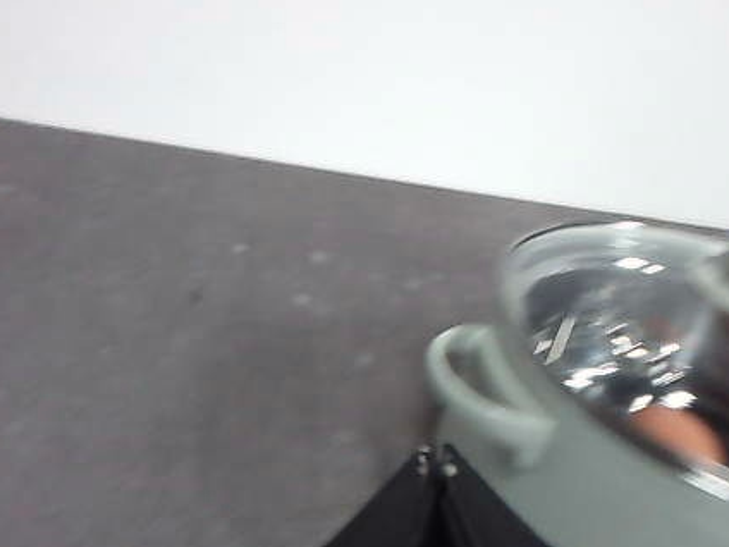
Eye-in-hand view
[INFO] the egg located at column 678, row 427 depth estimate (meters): 0.380
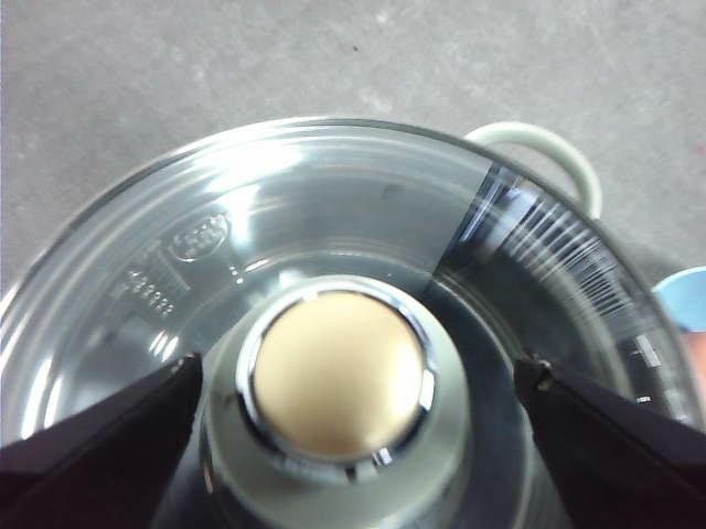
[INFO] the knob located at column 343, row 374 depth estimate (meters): 0.121
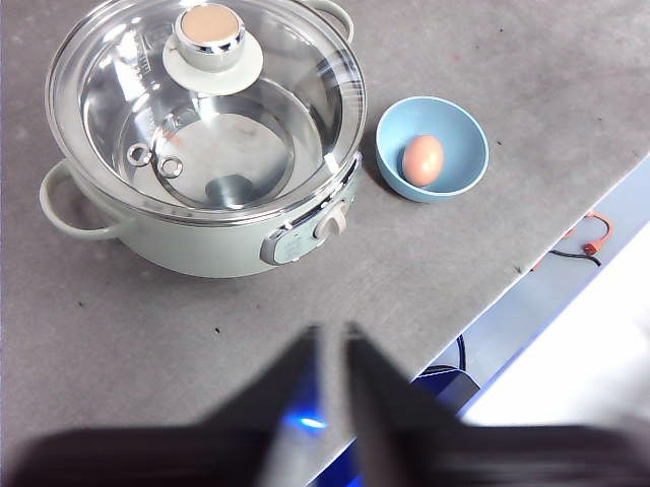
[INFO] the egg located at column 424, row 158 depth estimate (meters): 0.476
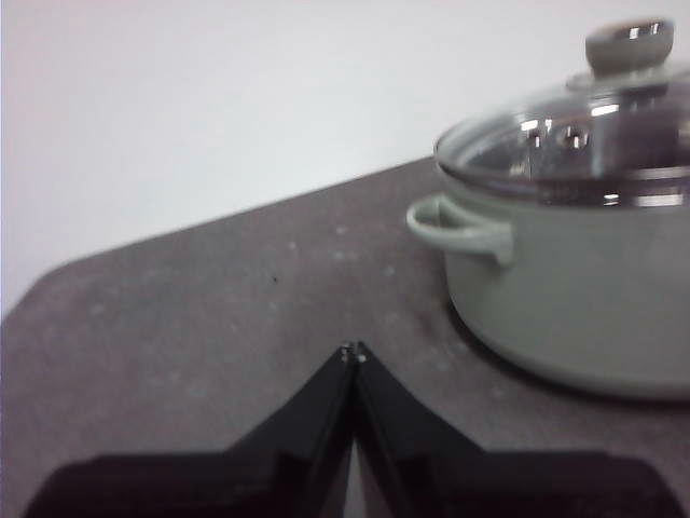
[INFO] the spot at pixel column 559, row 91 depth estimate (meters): 0.399
